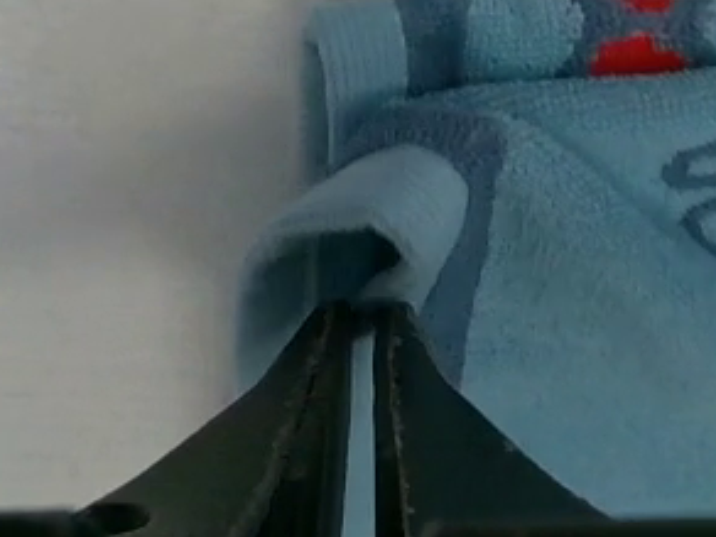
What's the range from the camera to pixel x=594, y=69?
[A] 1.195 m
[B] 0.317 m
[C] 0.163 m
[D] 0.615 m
[C] 0.163 m
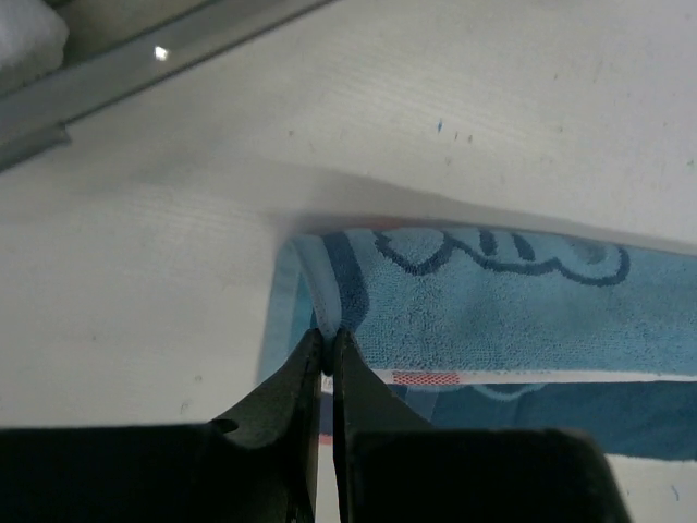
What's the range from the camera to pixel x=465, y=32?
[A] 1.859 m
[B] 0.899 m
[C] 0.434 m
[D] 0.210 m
[D] 0.210 m
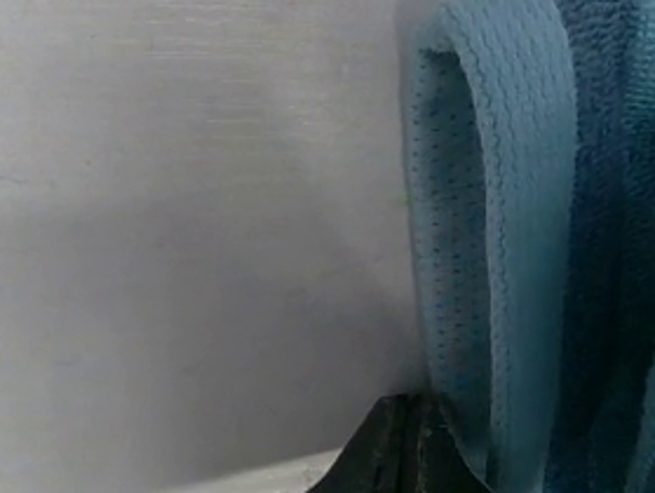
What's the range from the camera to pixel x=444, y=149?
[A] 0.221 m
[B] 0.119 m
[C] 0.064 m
[B] 0.119 m
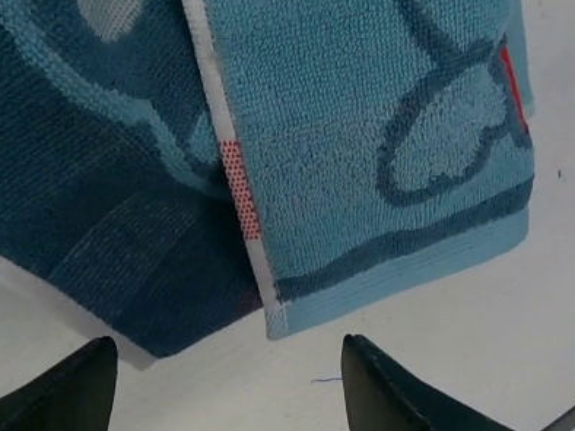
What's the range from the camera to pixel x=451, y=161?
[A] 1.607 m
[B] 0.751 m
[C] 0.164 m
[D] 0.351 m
[C] 0.164 m
